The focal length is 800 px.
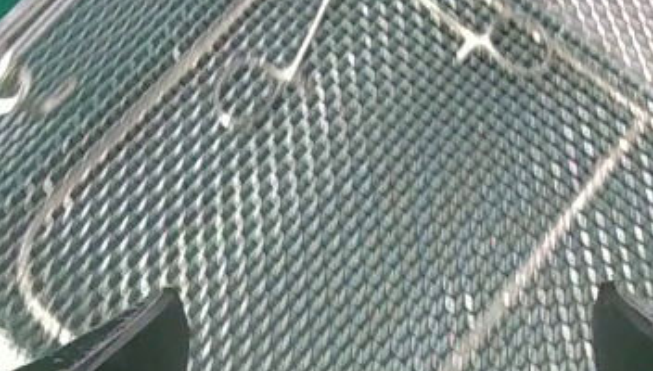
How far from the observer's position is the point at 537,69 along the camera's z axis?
0.32m

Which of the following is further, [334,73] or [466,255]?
[334,73]

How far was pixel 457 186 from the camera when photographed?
1.020 ft

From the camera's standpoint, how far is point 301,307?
0.982 ft

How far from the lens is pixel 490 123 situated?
31.8cm

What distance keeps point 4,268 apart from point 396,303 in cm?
14.6

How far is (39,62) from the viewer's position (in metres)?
0.27

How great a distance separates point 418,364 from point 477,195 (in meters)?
0.07

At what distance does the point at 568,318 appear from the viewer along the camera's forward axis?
29.5 centimetres

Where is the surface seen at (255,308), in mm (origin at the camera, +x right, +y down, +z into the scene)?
(-26, 46, 300)

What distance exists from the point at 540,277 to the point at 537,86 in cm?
7.9

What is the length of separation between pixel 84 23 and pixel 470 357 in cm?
17.9

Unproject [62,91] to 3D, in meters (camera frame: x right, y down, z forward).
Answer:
(-0.091, -0.032, 0.291)

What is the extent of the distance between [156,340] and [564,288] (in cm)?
20.6

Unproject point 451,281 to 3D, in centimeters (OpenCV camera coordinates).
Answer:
(4.8, 3.6, 30.1)

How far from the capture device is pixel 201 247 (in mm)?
307

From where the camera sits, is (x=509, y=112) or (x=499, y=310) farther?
(x=509, y=112)

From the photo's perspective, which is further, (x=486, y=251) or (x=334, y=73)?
(x=334, y=73)

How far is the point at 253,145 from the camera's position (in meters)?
0.32

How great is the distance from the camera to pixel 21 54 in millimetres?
263

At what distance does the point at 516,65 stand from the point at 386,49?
53mm
